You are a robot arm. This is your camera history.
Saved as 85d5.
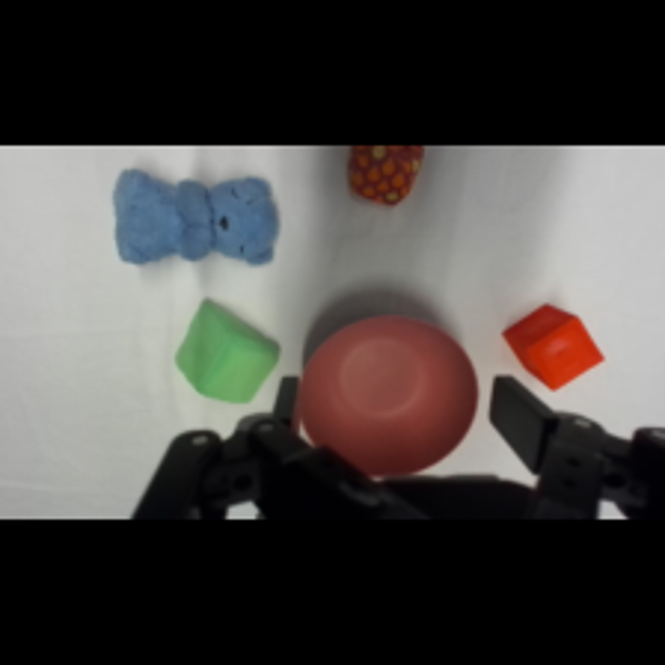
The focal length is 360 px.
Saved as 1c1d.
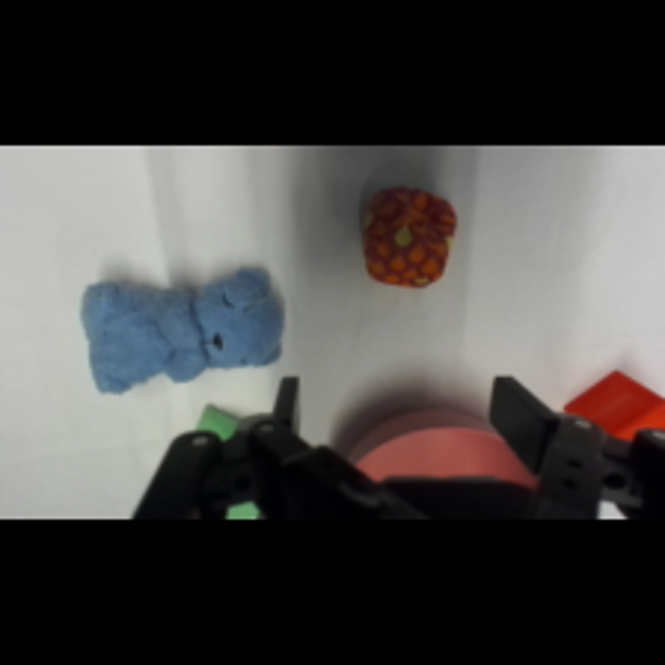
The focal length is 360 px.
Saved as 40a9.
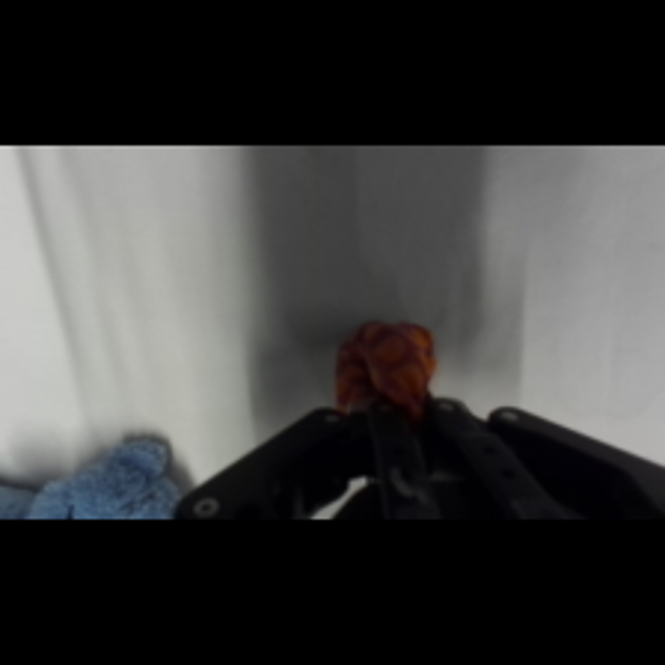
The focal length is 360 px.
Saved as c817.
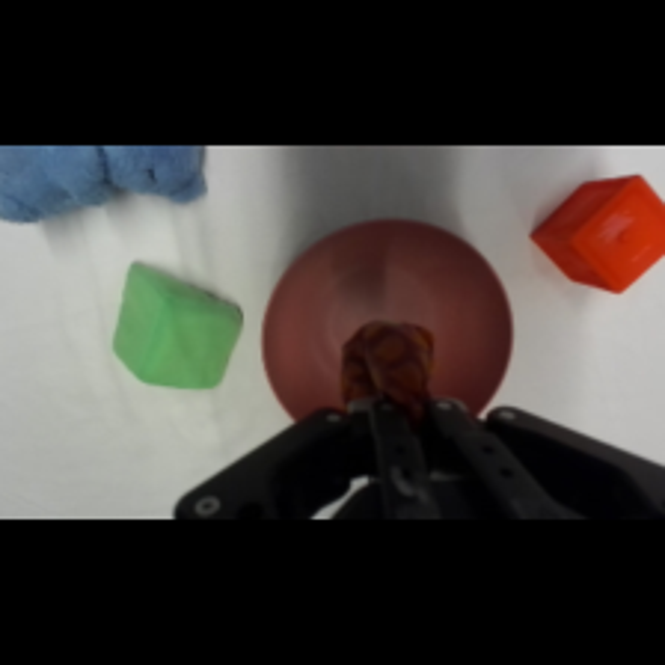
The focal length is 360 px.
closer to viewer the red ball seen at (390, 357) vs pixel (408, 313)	the red ball seen at (390, 357)
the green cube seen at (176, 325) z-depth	27.0 centimetres
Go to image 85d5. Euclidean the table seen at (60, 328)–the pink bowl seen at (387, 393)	37.1 centimetres
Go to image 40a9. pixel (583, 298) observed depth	17.3 centimetres
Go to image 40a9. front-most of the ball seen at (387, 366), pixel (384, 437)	pixel (384, 437)
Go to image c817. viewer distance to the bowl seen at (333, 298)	29.6 centimetres
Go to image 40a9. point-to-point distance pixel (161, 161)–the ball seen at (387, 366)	13.1 centimetres
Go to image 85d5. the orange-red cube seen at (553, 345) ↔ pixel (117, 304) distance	45.2 centimetres
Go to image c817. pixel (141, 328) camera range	27.7 centimetres
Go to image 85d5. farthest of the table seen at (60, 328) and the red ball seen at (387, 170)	the table
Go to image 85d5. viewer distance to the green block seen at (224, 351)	35.6 centimetres
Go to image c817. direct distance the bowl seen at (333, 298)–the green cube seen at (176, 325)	12.3 centimetres
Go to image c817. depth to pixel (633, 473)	8.7 centimetres
